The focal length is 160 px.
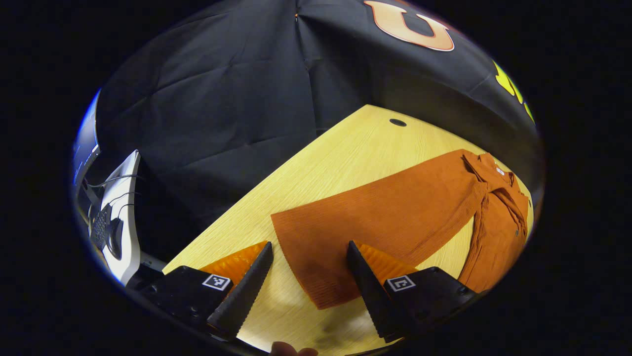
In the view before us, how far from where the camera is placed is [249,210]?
0.179m

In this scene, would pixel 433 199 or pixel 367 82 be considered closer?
pixel 433 199

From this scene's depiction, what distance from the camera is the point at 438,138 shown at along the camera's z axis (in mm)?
346

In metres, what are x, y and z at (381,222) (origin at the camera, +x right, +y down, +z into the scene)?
(0.075, 0.052, 0.162)

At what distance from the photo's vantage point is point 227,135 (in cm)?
49.6

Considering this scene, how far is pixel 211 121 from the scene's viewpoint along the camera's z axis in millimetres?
432

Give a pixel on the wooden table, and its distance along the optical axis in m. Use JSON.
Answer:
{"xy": [340, 154], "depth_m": 0.270}

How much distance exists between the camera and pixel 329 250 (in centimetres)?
13.9

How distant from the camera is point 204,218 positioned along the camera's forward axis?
690 millimetres

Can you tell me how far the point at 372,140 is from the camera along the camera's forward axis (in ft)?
1.020

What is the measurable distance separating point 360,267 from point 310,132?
614mm

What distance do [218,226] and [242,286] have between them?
11.3 cm

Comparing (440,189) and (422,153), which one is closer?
(440,189)

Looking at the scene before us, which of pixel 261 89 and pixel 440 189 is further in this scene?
pixel 261 89

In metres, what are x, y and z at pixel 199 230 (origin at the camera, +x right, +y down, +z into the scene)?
(-0.681, 0.325, 0.717)

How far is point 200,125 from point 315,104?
0.448 metres

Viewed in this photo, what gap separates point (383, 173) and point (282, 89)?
18.96 inches

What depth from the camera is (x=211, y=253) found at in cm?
12.7
